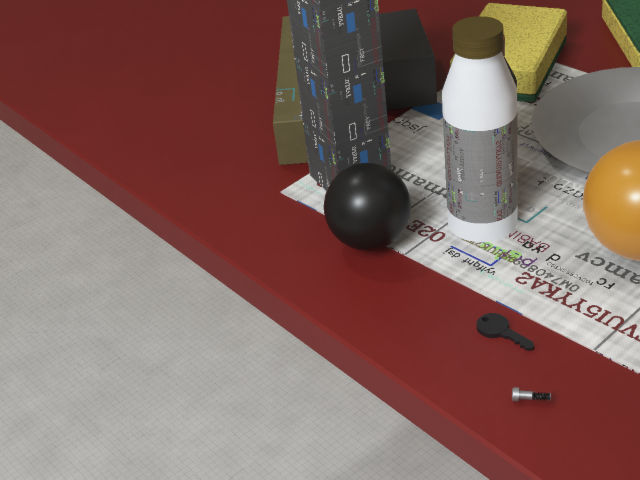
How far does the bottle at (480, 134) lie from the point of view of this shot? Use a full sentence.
The camera is separated from the bottle at (480, 134) by 70.1 centimeters.

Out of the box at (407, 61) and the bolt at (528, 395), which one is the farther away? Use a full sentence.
As for the box at (407, 61) and the bolt at (528, 395), the farther away is the box.

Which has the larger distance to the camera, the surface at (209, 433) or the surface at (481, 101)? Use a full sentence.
Comparing the surface at (209, 433) with the surface at (481, 101), the object at greater depth is the surface at (209, 433).

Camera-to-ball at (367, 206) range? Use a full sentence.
The ball at (367, 206) has a depth from the camera of 71.8 centimeters.

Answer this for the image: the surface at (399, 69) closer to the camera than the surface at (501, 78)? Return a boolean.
False

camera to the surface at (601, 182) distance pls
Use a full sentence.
The z-distance from the camera to the surface at (601, 182) is 69.1 centimeters.

